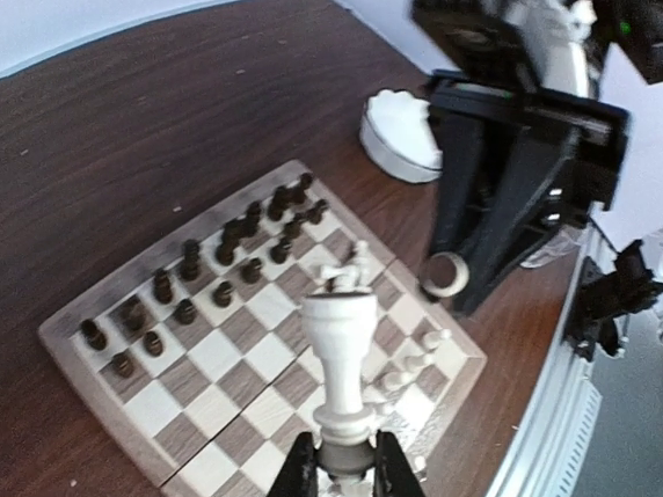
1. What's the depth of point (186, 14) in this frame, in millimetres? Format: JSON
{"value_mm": 480}
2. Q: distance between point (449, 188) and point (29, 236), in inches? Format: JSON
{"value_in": 13.1}
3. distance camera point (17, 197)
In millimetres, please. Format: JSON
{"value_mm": 280}
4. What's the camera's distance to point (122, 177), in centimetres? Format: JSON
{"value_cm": 33.3}
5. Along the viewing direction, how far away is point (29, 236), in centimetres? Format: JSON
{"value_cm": 27.2}
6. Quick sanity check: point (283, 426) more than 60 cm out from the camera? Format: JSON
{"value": false}
